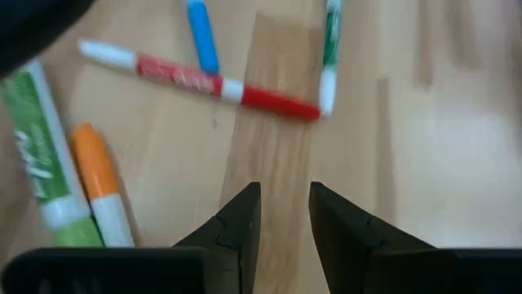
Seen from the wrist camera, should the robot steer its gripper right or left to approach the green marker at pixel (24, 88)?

Left

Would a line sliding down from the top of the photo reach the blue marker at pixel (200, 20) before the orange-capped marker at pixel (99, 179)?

Yes

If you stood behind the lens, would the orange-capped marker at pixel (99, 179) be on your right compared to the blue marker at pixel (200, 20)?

No

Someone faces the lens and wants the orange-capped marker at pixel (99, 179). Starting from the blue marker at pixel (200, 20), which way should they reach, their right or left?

Right

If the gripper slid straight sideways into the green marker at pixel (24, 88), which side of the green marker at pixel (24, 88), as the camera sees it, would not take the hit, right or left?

Left

